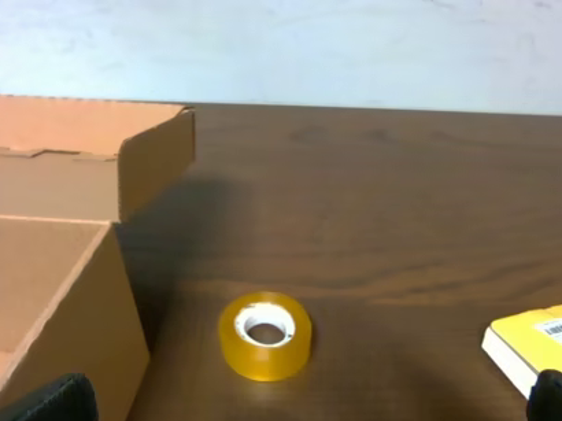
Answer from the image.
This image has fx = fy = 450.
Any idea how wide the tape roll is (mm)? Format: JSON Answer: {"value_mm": 53}
